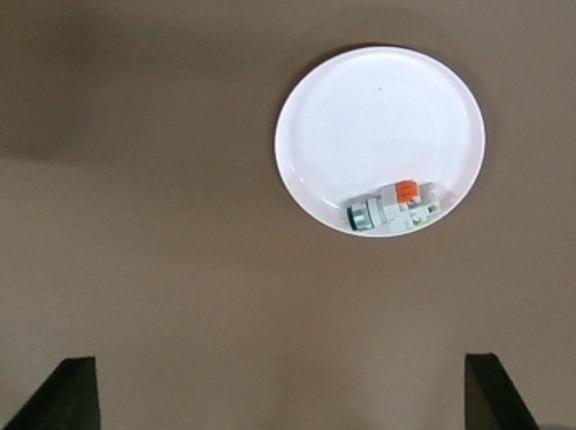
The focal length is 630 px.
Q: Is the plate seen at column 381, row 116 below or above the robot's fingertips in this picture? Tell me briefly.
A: The plate seen at column 381, row 116 appears above the robot's fingertips in the picture.
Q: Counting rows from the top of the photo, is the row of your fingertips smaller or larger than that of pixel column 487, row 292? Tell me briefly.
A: The row number is larger for the fingertips.
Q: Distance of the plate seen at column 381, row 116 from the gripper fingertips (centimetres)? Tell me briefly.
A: The gap is 40.6cm.
